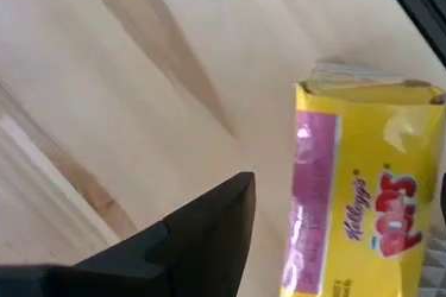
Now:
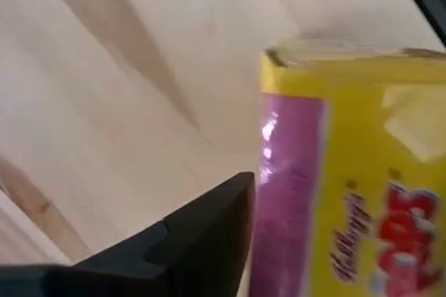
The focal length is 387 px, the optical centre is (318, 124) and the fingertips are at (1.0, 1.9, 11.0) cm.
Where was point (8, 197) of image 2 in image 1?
[81, 196]
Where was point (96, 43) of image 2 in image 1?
[156, 70]
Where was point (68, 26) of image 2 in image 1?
[133, 57]
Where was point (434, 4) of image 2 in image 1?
[436, 32]
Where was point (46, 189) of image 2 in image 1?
[111, 189]
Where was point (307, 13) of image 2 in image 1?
[328, 42]
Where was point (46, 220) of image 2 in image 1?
[111, 215]
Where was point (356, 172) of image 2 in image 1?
[360, 164]
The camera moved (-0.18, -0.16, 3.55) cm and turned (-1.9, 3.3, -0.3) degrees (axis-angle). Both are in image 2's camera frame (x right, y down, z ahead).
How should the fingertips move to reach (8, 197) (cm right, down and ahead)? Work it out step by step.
In image 1: (81, 196)
Lens distortion: small
Corrected for the turn = (81, 196) rotated by (1.9, -3.3, 0.3) degrees = (50, 184)
Shift in x = 50 - 8 = 42 px
Pixels from centre = 50 - 318 = -268 px
Depth = (focal length × move right - pixels from centre × move ahead) / shift = (387 × (-0.18) - (-268) × 3.55) / 42 = (-69.66 - (-951.4)) / 42 = 881.74 / 42 = 21.0 cm
Right of the camera ≈ -17.1 cm
Down from the camera ≈ 4.0 cm
From the fingertips = (right, down, depth) - fingertips = (-17.1, 4.0, 21.0) - (1.0, 1.9, 11.0) = (-18.1, 2.1, 10.0) cm
Between the fingers? no
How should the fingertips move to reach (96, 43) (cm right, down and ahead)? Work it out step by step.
In image 1: (156, 70)
Lens distortion: small
Corrected for the turn = (156, 70) rotated by (1.9, -3.3, 0.3) degrees = (129, 54)
Shift in x = 129 - 96 = 33 px
Pixels from centre = 129 - 318 = -189 px
Depth = (focal length × move right - pixels from centre × move ahead) / shift = (387 × (-0.18) - (-189) × 3.55) / 33 = (-69.66 - (-670.95)) / 33 = 601.29 / 33 = 18.2 cm
Right of the camera ≈ -10.6 cm
Down from the camera ≈ -3.9 cm
From the fingertips = (right, down, depth) - fingertips = (-10.6, -3.9, 18.2) - (1.0, 1.9, 11.0) = (-11.6, -5.8, 7.2) cm
Between the fingers? no
